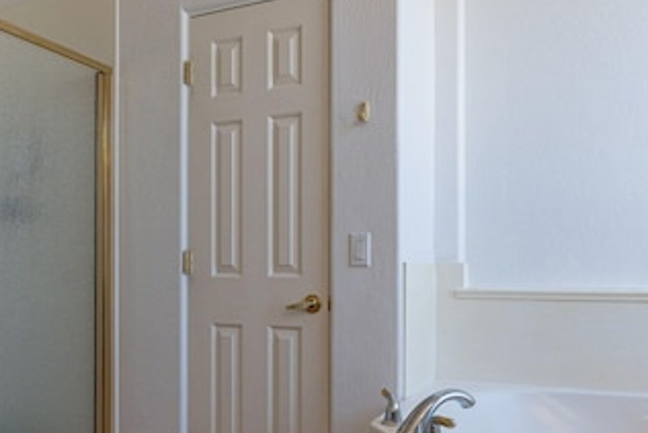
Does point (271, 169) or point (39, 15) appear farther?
point (39, 15)

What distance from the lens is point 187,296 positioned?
2.10 m

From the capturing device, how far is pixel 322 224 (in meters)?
1.90

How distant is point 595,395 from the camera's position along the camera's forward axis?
5.38ft

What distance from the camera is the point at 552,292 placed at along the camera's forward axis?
6.03 ft

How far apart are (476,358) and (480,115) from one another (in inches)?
35.8

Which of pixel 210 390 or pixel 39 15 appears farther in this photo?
pixel 39 15

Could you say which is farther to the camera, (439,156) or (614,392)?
(439,156)

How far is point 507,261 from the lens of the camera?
1.97 meters

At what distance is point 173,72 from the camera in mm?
2206

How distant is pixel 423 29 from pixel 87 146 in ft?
4.52

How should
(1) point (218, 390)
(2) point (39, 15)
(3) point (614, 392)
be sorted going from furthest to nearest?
(2) point (39, 15), (1) point (218, 390), (3) point (614, 392)

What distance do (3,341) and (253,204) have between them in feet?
3.17

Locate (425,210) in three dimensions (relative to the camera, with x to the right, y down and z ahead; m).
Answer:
(0.38, -0.01, 2.00)

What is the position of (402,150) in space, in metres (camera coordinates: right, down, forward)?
(0.27, -0.21, 1.82)

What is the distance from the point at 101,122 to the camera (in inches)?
90.1

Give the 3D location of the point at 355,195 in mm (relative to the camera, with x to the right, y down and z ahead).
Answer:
(112, -59, 1828)

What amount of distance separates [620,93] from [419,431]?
1362 millimetres

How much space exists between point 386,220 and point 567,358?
31.2 inches

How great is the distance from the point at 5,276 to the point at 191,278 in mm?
616

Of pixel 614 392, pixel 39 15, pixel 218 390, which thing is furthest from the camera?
pixel 39 15

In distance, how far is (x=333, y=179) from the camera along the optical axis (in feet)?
6.14

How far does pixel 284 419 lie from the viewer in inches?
73.9
